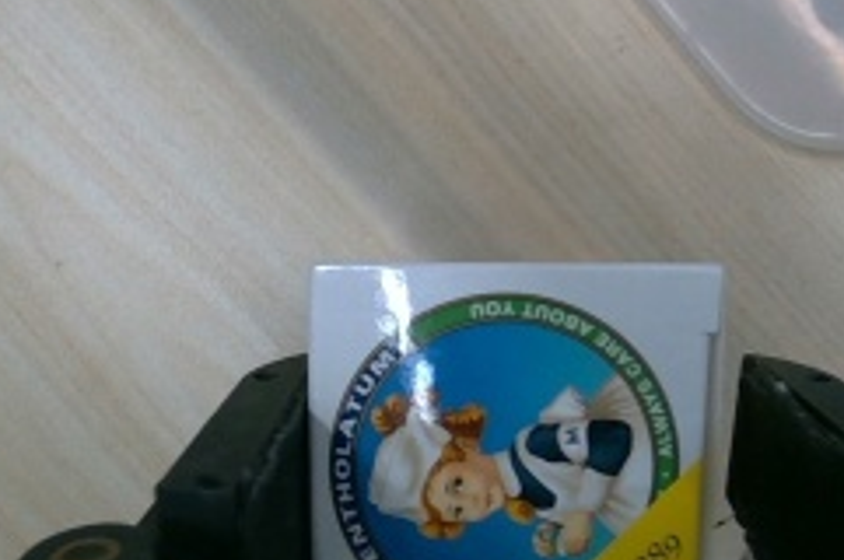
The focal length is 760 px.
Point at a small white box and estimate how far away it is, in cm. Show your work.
Pixel: (520, 355)
Edges: (309, 467), (716, 467)
Apparent span = 716 - 309 = 407 px
Physical span ~ 3.9 cm
Depth = focal length * physical span / apparent span = 760 * 3.9 / 407 = 7.3 cm
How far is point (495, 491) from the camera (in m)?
0.09
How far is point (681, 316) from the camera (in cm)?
6.8
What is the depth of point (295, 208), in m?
0.14
